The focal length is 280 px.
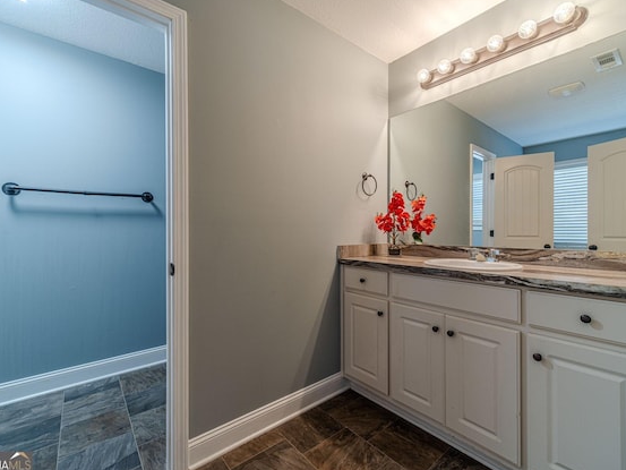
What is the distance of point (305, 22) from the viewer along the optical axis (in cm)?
165

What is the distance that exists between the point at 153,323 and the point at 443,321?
7.17ft

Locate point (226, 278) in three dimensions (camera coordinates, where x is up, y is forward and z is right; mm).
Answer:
(-212, 1389, -420)

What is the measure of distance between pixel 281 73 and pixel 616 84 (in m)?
1.63

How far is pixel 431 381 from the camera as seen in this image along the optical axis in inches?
52.6

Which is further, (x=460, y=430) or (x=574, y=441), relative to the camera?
(x=460, y=430)

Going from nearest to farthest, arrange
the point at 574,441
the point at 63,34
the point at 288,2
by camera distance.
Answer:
the point at 574,441 < the point at 288,2 < the point at 63,34

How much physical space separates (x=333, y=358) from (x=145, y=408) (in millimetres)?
1180

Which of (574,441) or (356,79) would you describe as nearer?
(574,441)

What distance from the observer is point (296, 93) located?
1.61 m

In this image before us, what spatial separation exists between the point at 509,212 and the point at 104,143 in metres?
2.77

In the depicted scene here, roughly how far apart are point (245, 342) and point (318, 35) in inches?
72.8

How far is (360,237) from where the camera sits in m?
1.96

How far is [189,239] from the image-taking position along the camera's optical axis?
1266mm

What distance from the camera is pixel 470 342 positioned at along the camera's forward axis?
3.93ft

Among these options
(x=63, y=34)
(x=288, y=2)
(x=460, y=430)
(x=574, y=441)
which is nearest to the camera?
(x=574, y=441)

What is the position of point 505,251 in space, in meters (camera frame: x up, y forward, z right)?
(-0.10, 1.57, 1.12)

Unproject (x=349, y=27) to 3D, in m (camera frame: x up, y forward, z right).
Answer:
(1.32, 1.75, 0.24)

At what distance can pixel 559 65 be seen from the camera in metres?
1.37

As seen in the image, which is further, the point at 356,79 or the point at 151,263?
the point at 151,263

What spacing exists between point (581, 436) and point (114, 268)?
2.72 m

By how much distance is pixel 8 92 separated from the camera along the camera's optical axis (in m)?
1.78

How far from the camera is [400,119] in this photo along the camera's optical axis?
2.07 metres
